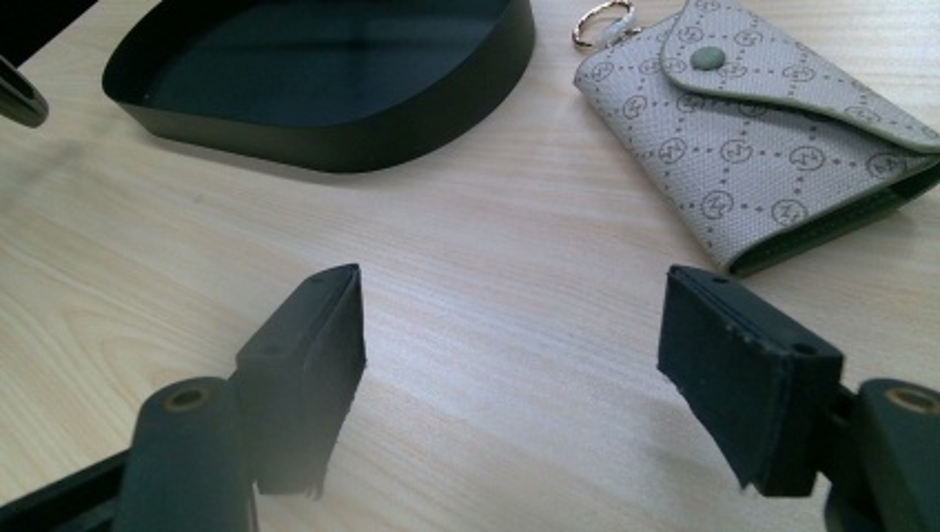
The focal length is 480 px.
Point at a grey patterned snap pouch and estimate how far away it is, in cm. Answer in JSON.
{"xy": [781, 156], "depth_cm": 13.8}
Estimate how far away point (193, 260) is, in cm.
22.7
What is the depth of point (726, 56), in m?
0.156
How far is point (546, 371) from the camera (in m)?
0.148
